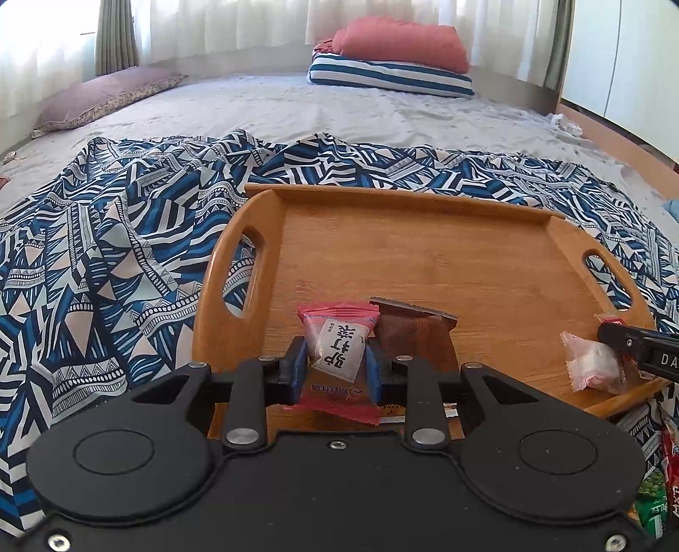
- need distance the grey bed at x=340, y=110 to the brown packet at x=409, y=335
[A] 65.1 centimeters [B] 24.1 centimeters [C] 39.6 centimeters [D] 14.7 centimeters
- A
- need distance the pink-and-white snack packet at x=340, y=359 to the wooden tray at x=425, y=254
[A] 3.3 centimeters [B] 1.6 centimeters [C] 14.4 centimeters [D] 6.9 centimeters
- C
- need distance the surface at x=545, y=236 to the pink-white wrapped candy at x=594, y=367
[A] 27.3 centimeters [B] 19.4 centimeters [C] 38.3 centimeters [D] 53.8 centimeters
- B
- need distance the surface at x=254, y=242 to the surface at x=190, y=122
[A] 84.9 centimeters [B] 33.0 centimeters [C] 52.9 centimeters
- C
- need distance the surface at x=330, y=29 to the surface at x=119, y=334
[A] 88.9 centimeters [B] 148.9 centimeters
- B
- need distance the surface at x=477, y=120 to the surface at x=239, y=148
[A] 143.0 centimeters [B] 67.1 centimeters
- B
